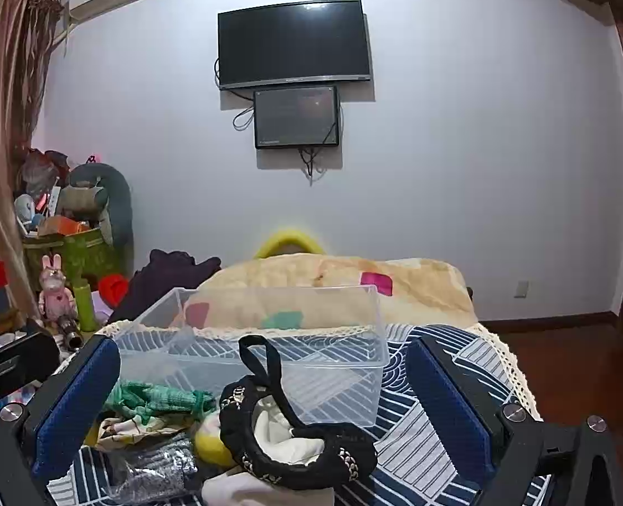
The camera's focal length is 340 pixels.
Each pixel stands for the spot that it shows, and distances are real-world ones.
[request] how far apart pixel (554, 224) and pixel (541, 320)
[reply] 1.8 feet
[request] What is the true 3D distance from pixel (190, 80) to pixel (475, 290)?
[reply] 6.2 feet
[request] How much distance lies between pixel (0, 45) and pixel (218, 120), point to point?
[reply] 5.0 feet
